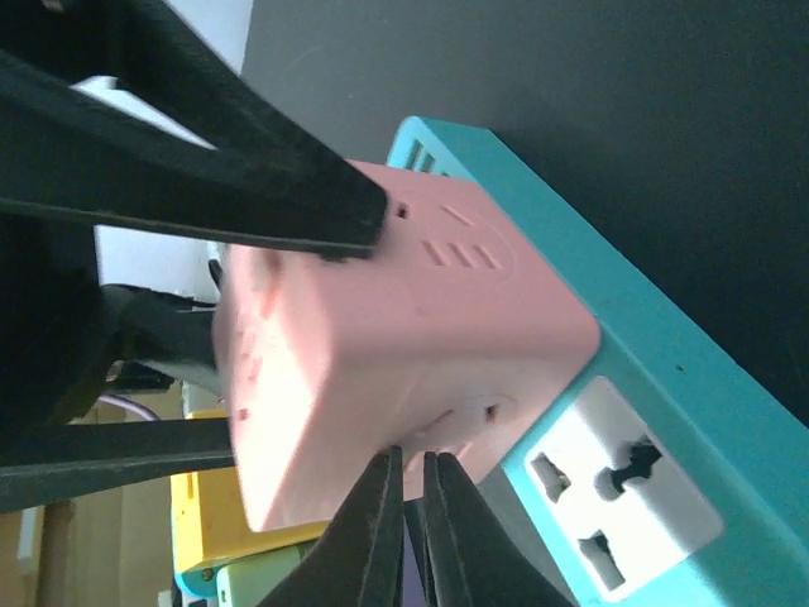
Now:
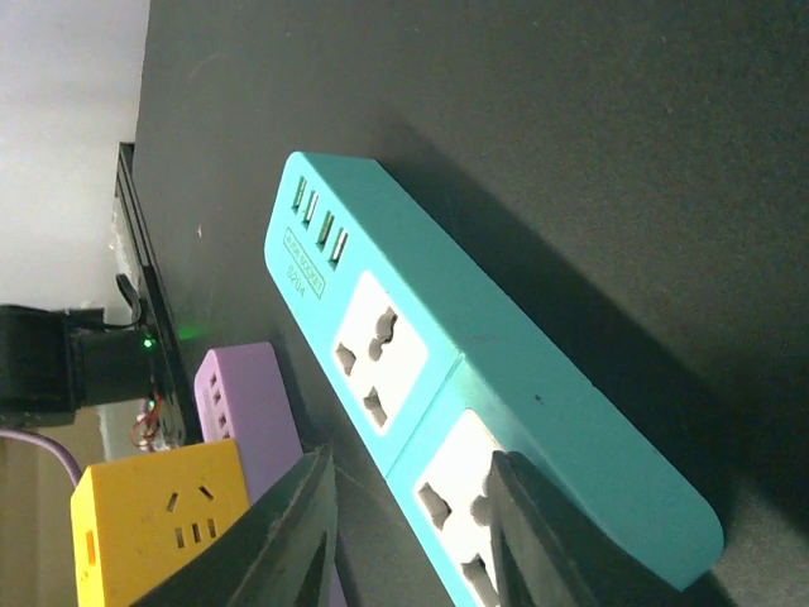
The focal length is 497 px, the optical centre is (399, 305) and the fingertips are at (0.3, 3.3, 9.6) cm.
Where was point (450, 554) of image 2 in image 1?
[566, 531]
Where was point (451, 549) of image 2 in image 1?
[567, 526]
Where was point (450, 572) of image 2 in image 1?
[563, 546]
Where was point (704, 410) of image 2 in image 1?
out of view
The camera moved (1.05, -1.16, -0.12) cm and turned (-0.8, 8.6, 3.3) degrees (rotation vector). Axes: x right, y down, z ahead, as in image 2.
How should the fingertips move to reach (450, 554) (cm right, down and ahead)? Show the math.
Same point in image 1: (566, 531)
Lens distortion: small
Corrected for the turn = (566, 531) rotated by (0.8, -8.6, -3.3) degrees = (497, 507)
Shift in x = 497 - 450 = 47 px
Pixels from centre = 497 - 399 = 98 px
Depth = (focal length * move right - pixels from centre * move ahead) / shift = (497 * 1.05 - 98 * (-0.12)) / 47 = (521.85 - (-11.76)) / 47 = 533.61 / 47 = 11.4 cm
Right of the camera = (x - centre x) * depth / focal length = (450 - 399) * 11.4 / 497 = 1.2 cm
Down from the camera = (y - centre y) * depth / focal length = (554 - 305) * 11.4 / 497 = 5.7 cm
Offset = (right, down, depth) - fingertips = (1.2, 5.7, 11.4) - (0.3, 3.3, 9.6) = (0.9, 2.4, 1.8) cm
If I closed now, would that point be between the fingertips? no
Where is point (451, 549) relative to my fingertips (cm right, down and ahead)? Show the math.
Same point in image 1: (567, 526)
Lens distortion: small
Corrected for the turn = (567, 526) rotated by (0.8, -8.6, -3.3) degrees = (498, 502)
Shift in x = 498 - 451 = 47 px
Pixels from centre = 498 - 399 = 99 px
Depth = (focal length * move right - pixels from centre * move ahead) / shift = (497 * 1.05 - 99 * (-0.12)) / 47 = (521.85 - (-11.88)) / 47 = 533.73 / 47 = 11.4 cm
Right of the camera = (x - centre x) * depth / focal length = (451 - 399) * 11.4 / 497 = 1.2 cm
Down from the camera = (y - centre y) * depth / focal length = (549 - 305) * 11.4 / 497 = 5.6 cm
Offset = (right, down, depth) - fingertips = (1.2, 5.6, 11.4) - (0.3, 3.3, 9.6) = (0.9, 2.3, 1.8) cm
If I closed now, would that point be between the fingertips? no
